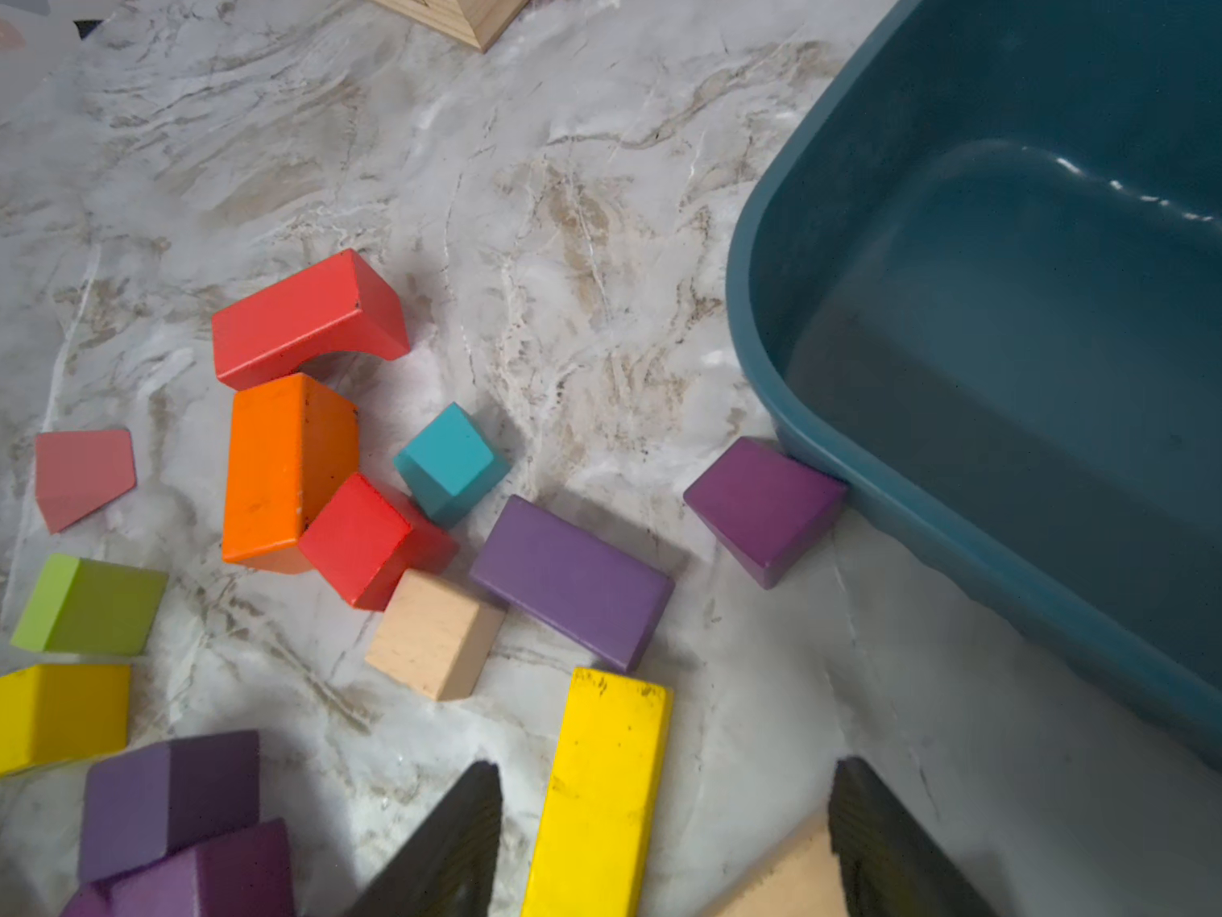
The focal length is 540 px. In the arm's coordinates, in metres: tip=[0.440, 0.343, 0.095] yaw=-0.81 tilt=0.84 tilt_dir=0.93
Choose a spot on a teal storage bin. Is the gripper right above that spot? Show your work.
Teal storage bin: pixel (749, 352)
Spot straight below the gripper: (713, 751)
Offset right in the image ≈ 0.017 m
Offset up in the image ≈ 0.082 m
Image right, in the arm's axes = (cos(yaw), sin(yaw)) = (cos(-0.81), sin(-0.81)) = (0.689, -0.724)
Image up, in the arm's axes = (-sin(yaw), cos(yaw)) = (0.724, 0.689)
Move = offset right × image right + offset up × image up = 0.017 × (0.689, -0.724) + 0.082 × (0.724, 0.689) = (0.071, 0.044) m
Goal = tip + move = (0.440, 0.343) + (0.071, 0.044) = (0.511, 0.387) m
Length of the move = √(0.071² + 0.044²) = 0.084 m
Lined up (within 0.02 m)? 0.084 ≥ 0.02, so no
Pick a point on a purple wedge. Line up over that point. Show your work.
Purple wedge: pixel (764, 508)
Spot straight below the gripper: (713, 751)
Offset right in the image ≈ 0.018 m
Offset up in the image ≈ 0.060 m
Image right, in the arm's axes = (cos(yaw), sin(yaw)) = (cos(-0.81), sin(-0.81)) = (0.689, -0.724)
Image up, in the arm's axes = (-sin(yaw), cos(yaw)) = (0.724, 0.689)
Move = offset right × image right + offset up × image up = 0.018 × (0.689, -0.724) + 0.060 × (0.724, 0.689) = (0.056, 0.028) m
Goal = tip + move = (0.440, 0.343) + (0.056, 0.028) = (0.496, 0.371) m
Length of the move = √(0.056² + 0.028²) = 0.063 m
Lined up to begin with (within 0.02 m)? 0.063 ≥ 0.02, so no
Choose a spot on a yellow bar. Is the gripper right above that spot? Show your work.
Yellow bar: pixel (601, 819)
Spot straight below the gripper: (713, 751)
Offset right in the image ≈ -0.030 m
Offset up in the image ≈ -0.016 m
Image right, in the arm's axes = (cos(yaw), sin(yaw)) = (cos(-0.81), sin(-0.81)) = (0.689, -0.724)
Image up, in the arm's axes = (-sin(yaw), cos(yaw)) = (0.724, 0.689)
Move = offset right × image right + offset up × image up = -0.030 × (0.689, -0.724) + (-0.016) × (0.724, 0.689) = (-0.032, 0.011) m
Goal = tip + move = (0.440, 0.343) + (-0.032, 0.011) = (0.408, 0.354) m
Length of the move = √((-0.032)² + 0.011²) = 0.034 m
Lined up (within 0.02 m)? 0.034 ≥ 0.02, so no
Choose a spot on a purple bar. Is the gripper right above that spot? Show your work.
Purple bar: pixel (573, 582)
Spot straight below the gripper: (713, 751)
Offset right in the image ≈ -0.041 m
Offset up in the image ≈ 0.045 m
Image right, in the arm's axes = (cos(yaw), sin(yaw)) = (cos(-0.81), sin(-0.81)) = (0.689, -0.724)
Image up, in the arm's axes = (-sin(yaw), cos(yaw)) = (0.724, 0.689)
Move = offset right × image right + offset up × image up = -0.041 × (0.689, -0.724) + 0.045 × (0.724, 0.689) = (0.004, 0.061) m
Goal = tip + move = (0.440, 0.343) + (0.004, 0.061) = (0.444, 0.404) m
Length of the move = √(0.004² + 0.061²) = 0.061 m
Lined up (within 0.02 m)? 0.061 ≥ 0.02, so no
